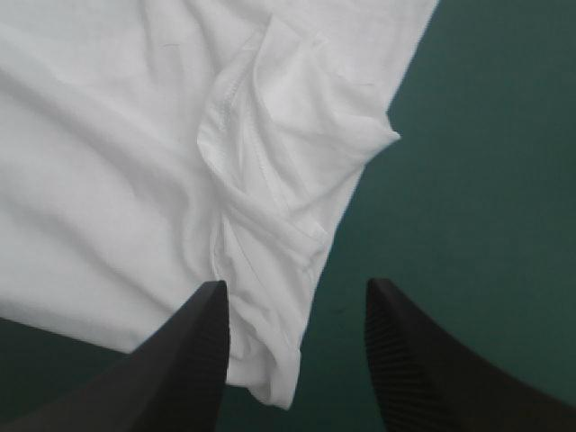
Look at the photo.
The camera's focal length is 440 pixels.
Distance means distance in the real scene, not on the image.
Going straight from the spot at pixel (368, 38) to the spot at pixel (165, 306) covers 203 mm.
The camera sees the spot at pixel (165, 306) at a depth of 269 mm.
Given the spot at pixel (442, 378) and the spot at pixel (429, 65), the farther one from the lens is the spot at pixel (429, 65).
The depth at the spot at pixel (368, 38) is 268 mm.
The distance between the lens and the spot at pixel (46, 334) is 282 mm.
